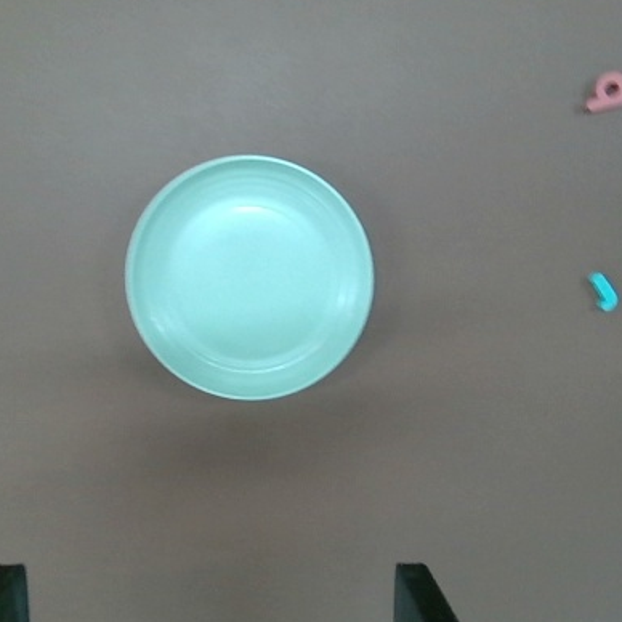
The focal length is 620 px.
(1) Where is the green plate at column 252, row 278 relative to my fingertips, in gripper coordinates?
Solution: 10 mm to the right, then 84 mm up, then 363 mm forward.
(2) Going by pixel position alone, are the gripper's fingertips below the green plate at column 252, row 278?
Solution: Yes.
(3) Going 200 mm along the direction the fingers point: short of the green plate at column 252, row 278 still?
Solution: Yes.
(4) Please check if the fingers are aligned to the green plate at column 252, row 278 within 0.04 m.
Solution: No.
